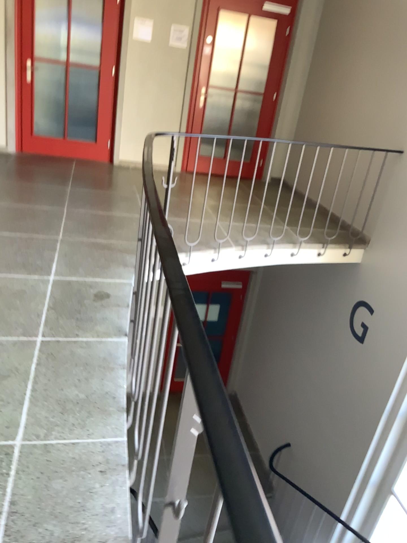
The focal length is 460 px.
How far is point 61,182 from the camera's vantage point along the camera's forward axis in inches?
186

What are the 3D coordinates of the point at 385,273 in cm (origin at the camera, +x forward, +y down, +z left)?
(416, 3, -166)

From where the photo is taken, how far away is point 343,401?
469cm

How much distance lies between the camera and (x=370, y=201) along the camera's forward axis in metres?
4.40

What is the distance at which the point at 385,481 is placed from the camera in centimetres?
426

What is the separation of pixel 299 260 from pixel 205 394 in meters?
3.68

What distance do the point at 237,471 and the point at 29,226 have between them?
331 centimetres

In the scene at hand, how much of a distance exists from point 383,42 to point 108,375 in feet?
13.3

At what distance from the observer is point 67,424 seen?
179cm

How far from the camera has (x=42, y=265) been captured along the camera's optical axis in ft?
9.77

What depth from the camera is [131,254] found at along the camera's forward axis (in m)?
3.37

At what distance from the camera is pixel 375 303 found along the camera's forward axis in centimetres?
430

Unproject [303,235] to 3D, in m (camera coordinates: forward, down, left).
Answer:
(4.21, -0.32, -0.91)

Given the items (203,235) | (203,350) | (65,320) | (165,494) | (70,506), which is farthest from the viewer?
(203,235)

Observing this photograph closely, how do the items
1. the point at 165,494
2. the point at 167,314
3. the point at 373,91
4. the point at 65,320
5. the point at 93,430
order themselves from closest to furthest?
the point at 165,494, the point at 167,314, the point at 93,430, the point at 65,320, the point at 373,91

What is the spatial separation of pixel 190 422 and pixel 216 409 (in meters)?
0.23

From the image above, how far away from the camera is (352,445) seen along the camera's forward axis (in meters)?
4.54

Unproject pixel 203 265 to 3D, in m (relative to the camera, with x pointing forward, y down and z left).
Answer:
(3.79, -0.04, 0.01)

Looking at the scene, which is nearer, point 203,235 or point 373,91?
point 203,235

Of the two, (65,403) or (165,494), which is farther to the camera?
(65,403)

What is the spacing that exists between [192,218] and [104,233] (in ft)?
3.33

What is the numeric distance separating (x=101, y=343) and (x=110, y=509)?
937mm
